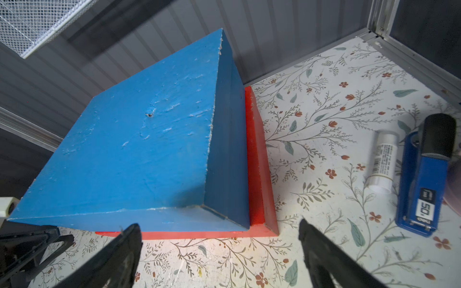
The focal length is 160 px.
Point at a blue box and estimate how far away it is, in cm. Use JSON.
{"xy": [148, 161], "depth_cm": 15.8}
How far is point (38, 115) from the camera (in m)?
0.602
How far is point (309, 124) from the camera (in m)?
0.367
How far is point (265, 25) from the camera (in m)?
0.441
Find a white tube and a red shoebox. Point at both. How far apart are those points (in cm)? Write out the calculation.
White tube: at (378, 184), depth ≈ 24.1 cm
Red shoebox: at (263, 218), depth ≈ 19.9 cm
Difference in the image plane ≈ 18.6 cm
Depth difference = 24.1 - 19.9 = 4.2 cm
Distance = √(difference in the image plane² + depth difference²) = √(18.6² + 4.2²) = 19.1 cm
